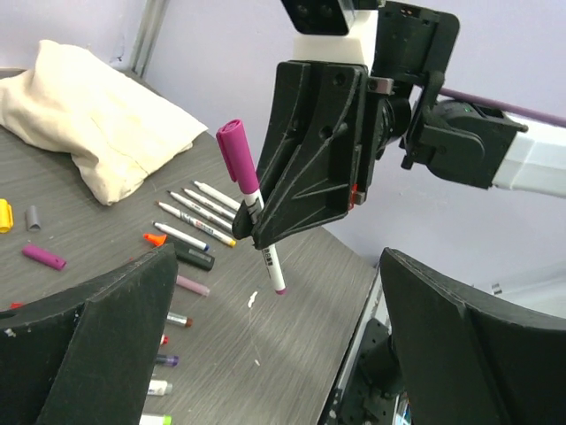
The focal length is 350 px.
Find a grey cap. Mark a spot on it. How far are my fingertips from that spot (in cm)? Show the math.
Where the fingertips would meet: at (277, 253), depth ≈ 14.9 cm
Grey cap: at (32, 216), depth ≈ 39.2 cm
Ahead = object depth - fingertip depth = 39.2 - 14.9 = 24.3 cm
Right of the fingertips ≈ -28.5 cm
Down from the fingertips ≈ -1.4 cm
Distance = sqrt(ahead^2 + right^2 + down^2) = sqrt(24.3^2 + (-28.5)^2 + (-1.4)^2) = 37.5 cm
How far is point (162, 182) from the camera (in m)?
0.56
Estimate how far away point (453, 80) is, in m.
0.58
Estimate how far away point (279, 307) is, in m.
0.50
